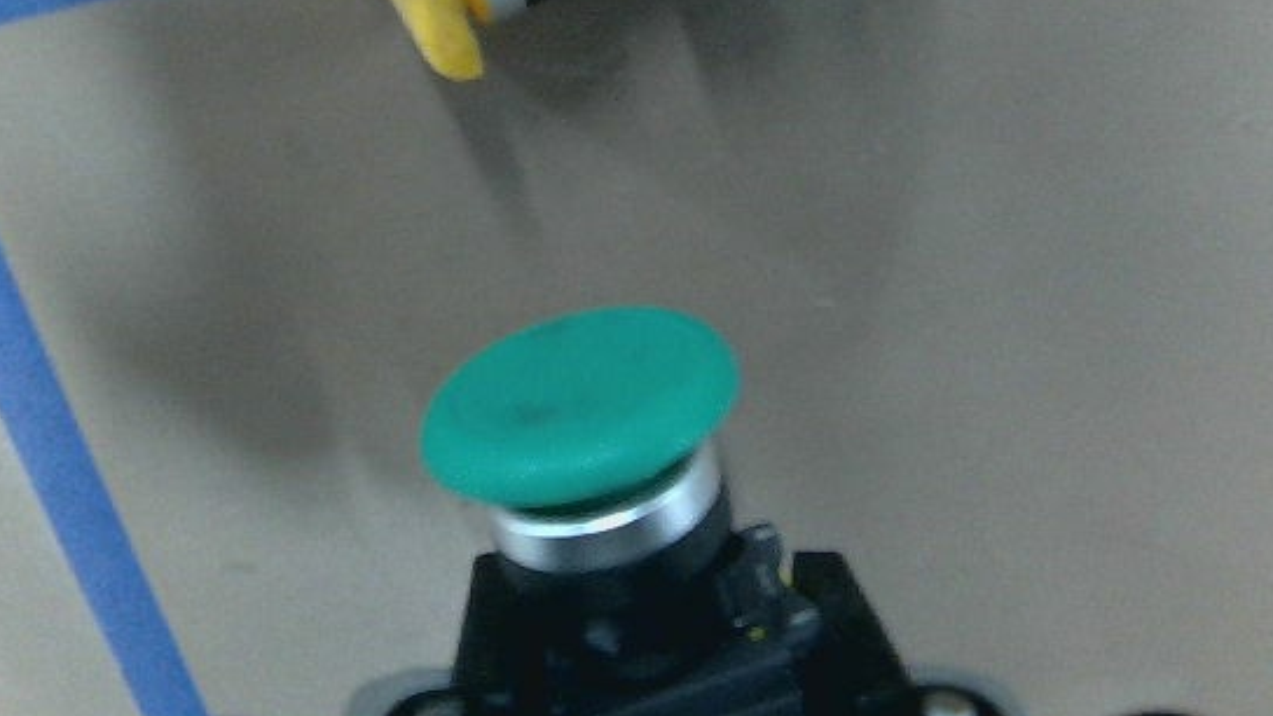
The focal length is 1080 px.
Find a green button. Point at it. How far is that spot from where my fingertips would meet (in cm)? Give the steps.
Where the fingertips would meet: at (670, 606), depth ≈ 16.0 cm
Green button: at (583, 405), depth ≈ 14.1 cm
Forward = object depth - fingertip depth = 14.1 - 16.0 = -1.9 cm
Right of the fingertips ≈ -1.3 cm
Down from the fingertips ≈ -3.3 cm
Total distance = sqrt(forward^2 + right^2 + down^2) = sqrt((-1.9)^2 + (-1.3)^2 + (-3.3)^2) = 4.0 cm
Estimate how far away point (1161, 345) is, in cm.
20.5
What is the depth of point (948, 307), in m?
0.20
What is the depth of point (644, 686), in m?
0.13
